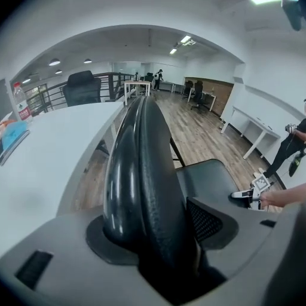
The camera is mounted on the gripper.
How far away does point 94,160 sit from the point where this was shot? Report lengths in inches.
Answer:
Maybe 47.4 in.
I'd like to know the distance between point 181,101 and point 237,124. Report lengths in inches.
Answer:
~109.2 in
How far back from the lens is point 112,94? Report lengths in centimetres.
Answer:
Roughly 214.7 cm.
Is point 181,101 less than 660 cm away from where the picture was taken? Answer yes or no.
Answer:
yes
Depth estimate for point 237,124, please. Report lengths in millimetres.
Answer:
That's 2140 mm.
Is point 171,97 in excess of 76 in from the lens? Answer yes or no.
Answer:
yes
